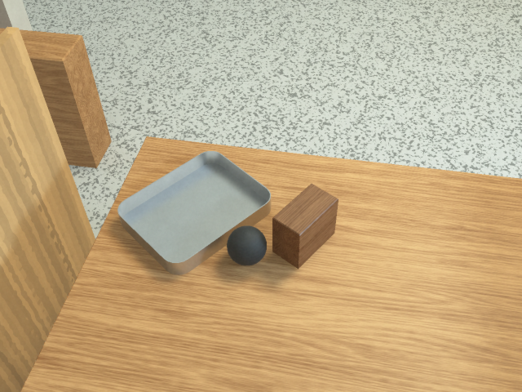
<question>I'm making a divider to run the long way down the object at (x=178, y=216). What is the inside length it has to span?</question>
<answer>201 mm</answer>
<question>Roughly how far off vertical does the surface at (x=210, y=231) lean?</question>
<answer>90°</answer>
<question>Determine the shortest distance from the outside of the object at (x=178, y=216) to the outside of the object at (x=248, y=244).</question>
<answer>11 mm</answer>
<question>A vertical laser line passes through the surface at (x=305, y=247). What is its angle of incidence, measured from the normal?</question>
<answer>90°</answer>
